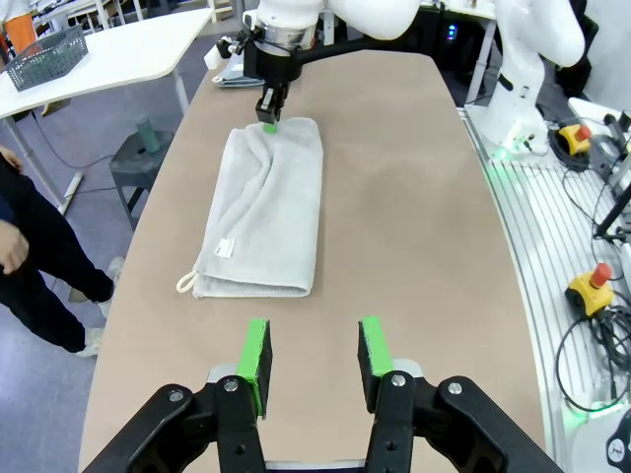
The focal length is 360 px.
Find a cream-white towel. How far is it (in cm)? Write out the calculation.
Pixel: (267, 202)
Endpoints: (211, 204), (319, 211)
Size in the image = sqrt((319 - 211)^2 + (211 - 204)^2) = 108 px
Actual size: about 17.5 cm
Distance = focal length * actual size / size in the image = 360 * 17.5 / 108 = 58.3 cm
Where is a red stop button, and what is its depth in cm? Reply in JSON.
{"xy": [594, 281], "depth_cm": 53.7}
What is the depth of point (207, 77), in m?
0.811
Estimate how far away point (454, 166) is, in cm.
60.8
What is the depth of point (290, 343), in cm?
43.2
